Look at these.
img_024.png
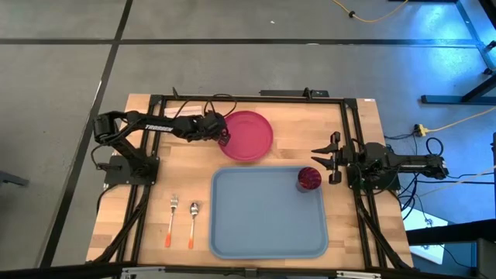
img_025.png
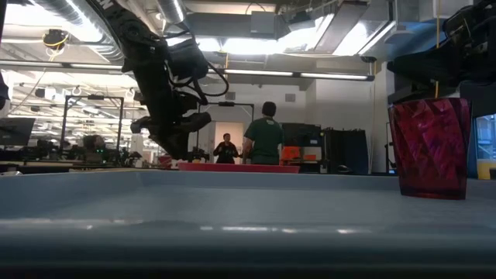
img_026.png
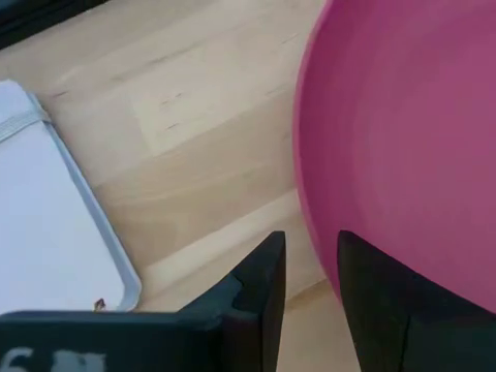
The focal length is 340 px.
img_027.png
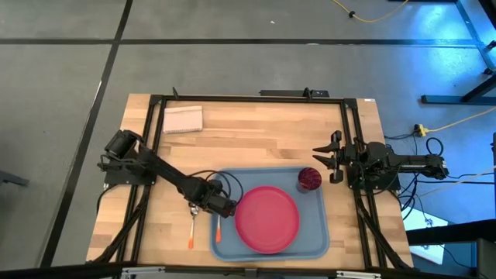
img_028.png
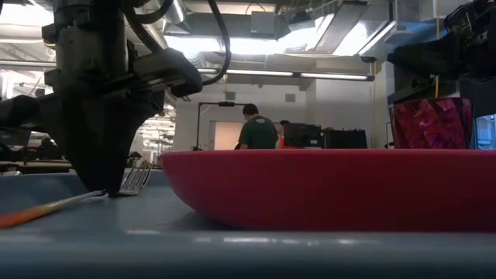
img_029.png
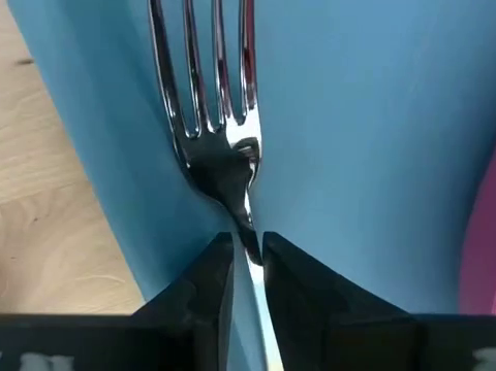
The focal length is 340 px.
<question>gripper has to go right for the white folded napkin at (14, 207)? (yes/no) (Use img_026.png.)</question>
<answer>no</answer>
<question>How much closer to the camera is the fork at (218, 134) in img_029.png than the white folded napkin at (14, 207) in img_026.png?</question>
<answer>73 millimetres</answer>
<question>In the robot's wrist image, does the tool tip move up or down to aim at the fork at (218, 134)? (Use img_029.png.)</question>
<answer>up</answer>
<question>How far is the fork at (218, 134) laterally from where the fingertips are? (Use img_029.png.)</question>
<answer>left 8 millimetres</answer>
